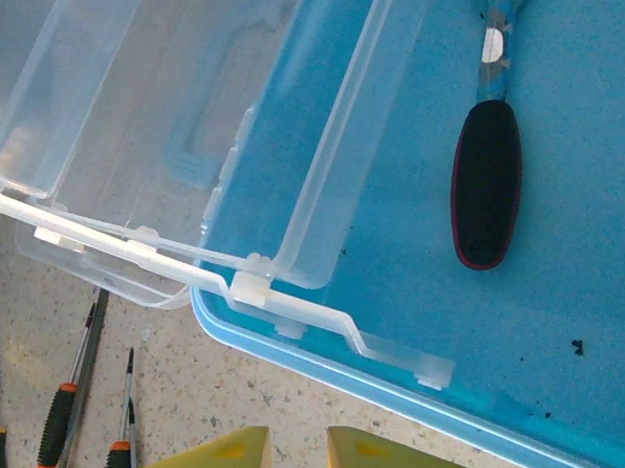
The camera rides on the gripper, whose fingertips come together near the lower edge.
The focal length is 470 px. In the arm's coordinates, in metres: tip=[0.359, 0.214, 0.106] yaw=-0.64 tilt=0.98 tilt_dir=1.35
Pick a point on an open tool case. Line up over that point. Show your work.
Open tool case: pixel (579, 259)
Spot straight below the gripper: (433, 461)
Error right in the picture ≈ 0.059 m
Error up in the picture ≈ 0.064 m
Picture right, in the arm's axes = (cos(yaw), sin(yaw)) = (cos(-0.64), sin(-0.64)) = (0.802, -0.597)
Picture up, in the arm's axes = (-sin(yaw), cos(yaw)) = (0.597, 0.802)
Move = error right * picture right + error up * picture up = 0.059 * (0.802, -0.597) + 0.064 * (0.597, 0.802) = (0.086, 0.016) m
New position = tip + move = (0.359, 0.214) + (0.086, 0.016) = (0.445, 0.230) m
Distance to move = sqrt(0.086^2 + 0.016^2) = 0.087 m
Already lined up (within 0.02 m)? 0.087 >= 0.02, so no
